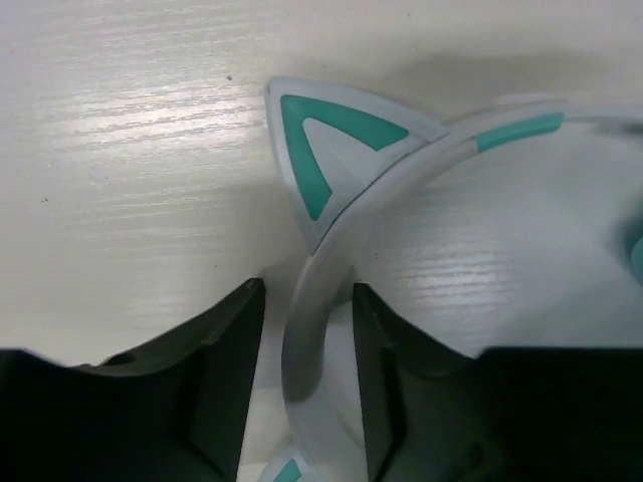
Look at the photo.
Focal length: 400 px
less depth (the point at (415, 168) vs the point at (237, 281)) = point at (415, 168)
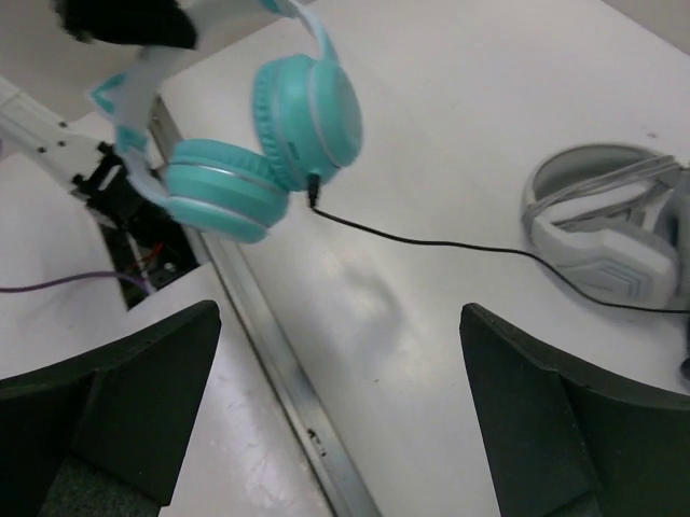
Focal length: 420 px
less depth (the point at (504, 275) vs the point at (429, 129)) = point at (504, 275)
